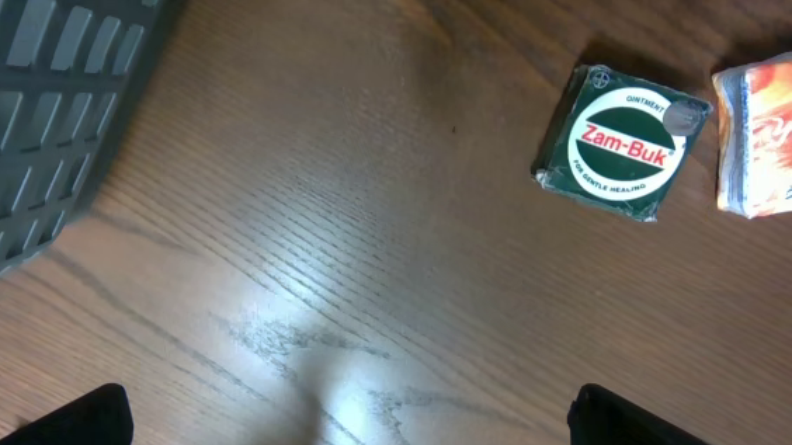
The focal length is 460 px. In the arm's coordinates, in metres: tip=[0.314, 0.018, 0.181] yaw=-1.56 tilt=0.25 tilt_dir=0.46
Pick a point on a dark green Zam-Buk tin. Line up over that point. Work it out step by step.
Dark green Zam-Buk tin: at (621, 136)
Going straight down, the gripper lands at: (378, 233)
Error right in the image ≈ 0.122 m
Error up in the image ≈ 0.060 m
Image right, in the arm's axes = (cos(yaw), sin(yaw)) = (cos(-1.56), sin(-1.56)) = (0.011, -1.000)
Image up, in the arm's axes = (-sin(yaw), cos(yaw)) = (1.000, 0.011)
Move = error right * image right + error up * image up = 0.122 * (0.011, -1.000) + 0.060 * (1.000, 0.011) = (0.061, -0.121) m
Target = tip + move = (0.314, 0.018) + (0.061, -0.121) = (0.375, -0.103) m
Length of the move = sqrt(0.061^2 + (-0.121)^2) = 0.136 m
Lined up to begin with (within 0.02 m)? 0.136 >= 0.02, so no
